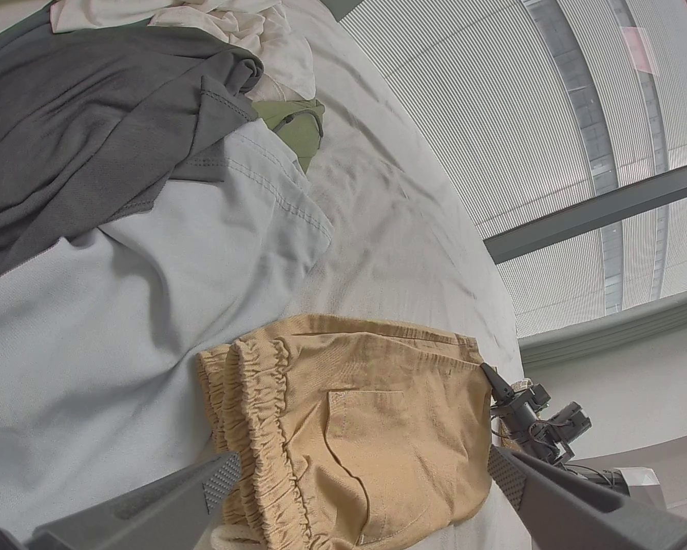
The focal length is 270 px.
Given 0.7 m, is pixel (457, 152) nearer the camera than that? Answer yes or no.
no
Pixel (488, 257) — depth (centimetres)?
122.6 cm
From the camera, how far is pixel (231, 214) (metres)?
0.171 m
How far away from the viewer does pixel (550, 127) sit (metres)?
0.946 m
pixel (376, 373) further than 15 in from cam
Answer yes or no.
no
